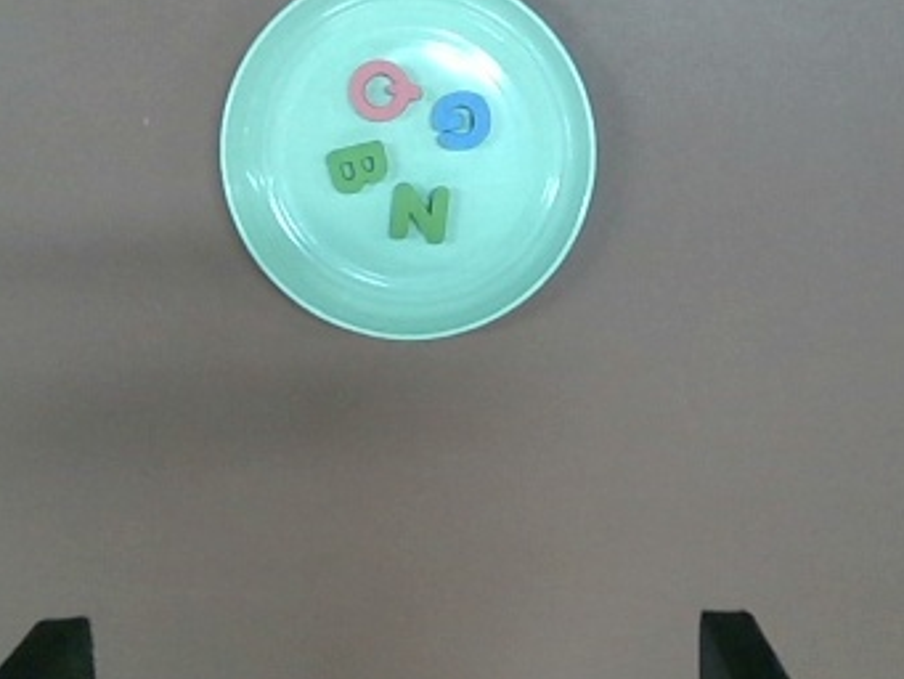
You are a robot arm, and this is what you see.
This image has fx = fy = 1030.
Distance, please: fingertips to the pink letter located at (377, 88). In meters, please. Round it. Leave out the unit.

0.42

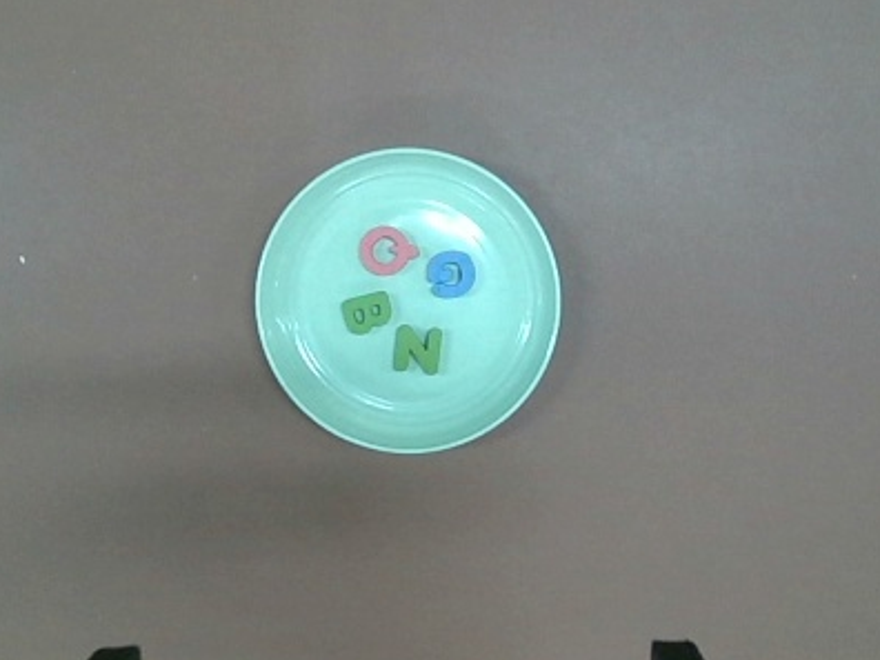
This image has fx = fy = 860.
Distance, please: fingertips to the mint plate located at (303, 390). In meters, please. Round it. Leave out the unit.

0.42

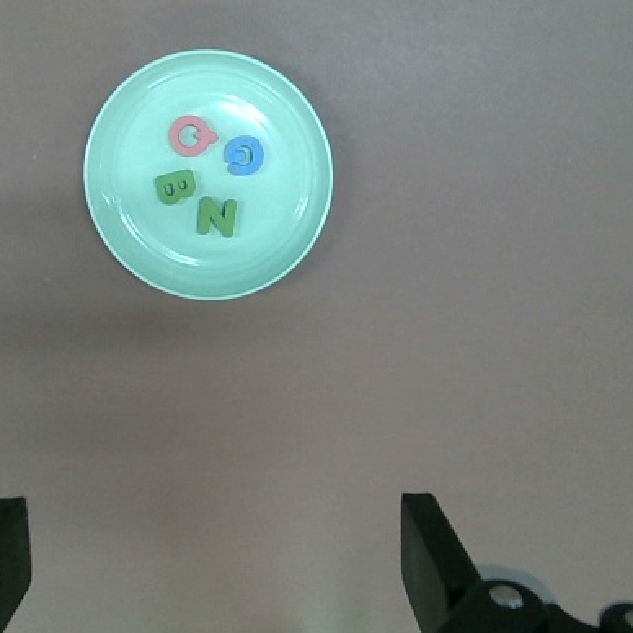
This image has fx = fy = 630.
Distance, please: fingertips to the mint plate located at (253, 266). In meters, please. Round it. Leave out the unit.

0.37

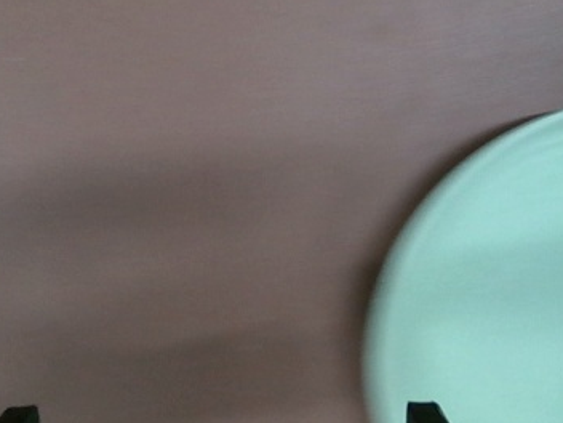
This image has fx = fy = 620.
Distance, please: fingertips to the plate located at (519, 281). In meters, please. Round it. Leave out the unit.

0.15

